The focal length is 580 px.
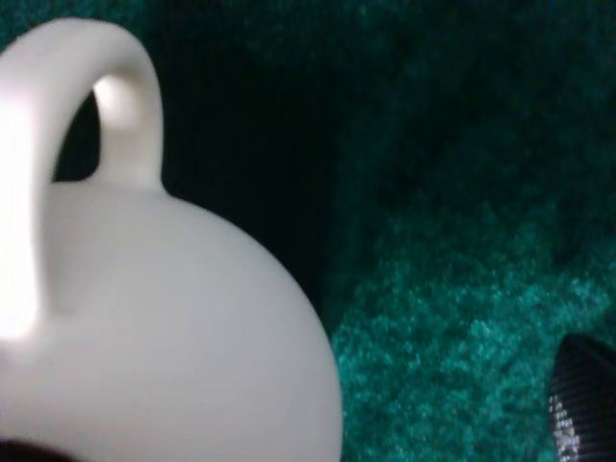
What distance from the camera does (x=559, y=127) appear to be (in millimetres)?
141

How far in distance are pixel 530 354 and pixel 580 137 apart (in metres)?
0.06

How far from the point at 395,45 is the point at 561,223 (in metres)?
0.07

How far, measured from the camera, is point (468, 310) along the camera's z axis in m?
0.16

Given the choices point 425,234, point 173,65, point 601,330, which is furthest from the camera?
point 601,330

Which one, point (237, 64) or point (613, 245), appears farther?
point (613, 245)

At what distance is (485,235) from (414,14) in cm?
5.8

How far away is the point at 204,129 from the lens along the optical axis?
128mm

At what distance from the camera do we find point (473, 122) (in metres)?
0.14

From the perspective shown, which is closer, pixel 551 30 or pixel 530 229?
pixel 551 30

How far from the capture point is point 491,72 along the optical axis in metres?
0.13

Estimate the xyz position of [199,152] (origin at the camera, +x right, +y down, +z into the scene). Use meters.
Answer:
(-0.024, -0.017, 0.130)

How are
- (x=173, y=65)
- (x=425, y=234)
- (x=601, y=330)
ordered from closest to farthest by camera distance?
(x=173, y=65), (x=425, y=234), (x=601, y=330)

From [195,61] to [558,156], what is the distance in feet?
0.29

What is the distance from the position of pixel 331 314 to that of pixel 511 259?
49 millimetres

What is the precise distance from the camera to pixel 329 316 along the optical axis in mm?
154

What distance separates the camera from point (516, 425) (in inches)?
7.09

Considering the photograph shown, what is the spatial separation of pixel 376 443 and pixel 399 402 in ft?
0.05

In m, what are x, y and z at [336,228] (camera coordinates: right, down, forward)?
(0.007, 0.000, 0.144)

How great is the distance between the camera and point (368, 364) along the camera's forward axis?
0.16m

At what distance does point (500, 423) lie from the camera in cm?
17.9

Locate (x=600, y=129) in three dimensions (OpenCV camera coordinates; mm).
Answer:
(71, -24, 143)

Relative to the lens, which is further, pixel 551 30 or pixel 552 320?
pixel 552 320
